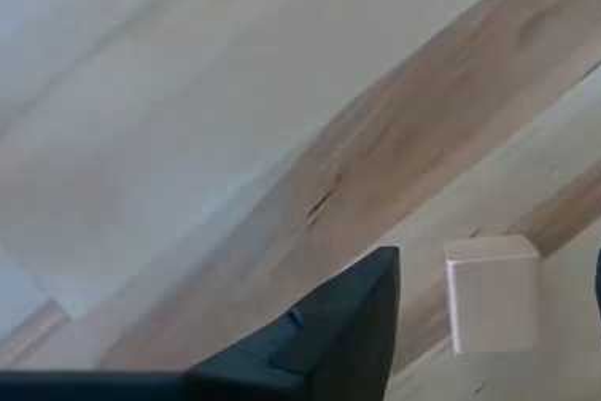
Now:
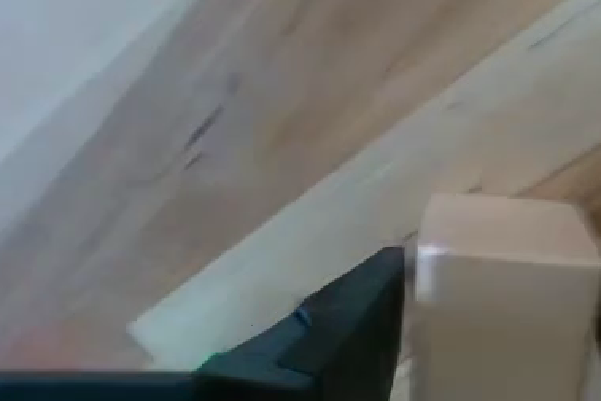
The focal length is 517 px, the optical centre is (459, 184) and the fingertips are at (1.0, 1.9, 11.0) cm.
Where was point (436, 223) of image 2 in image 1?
[455, 249]
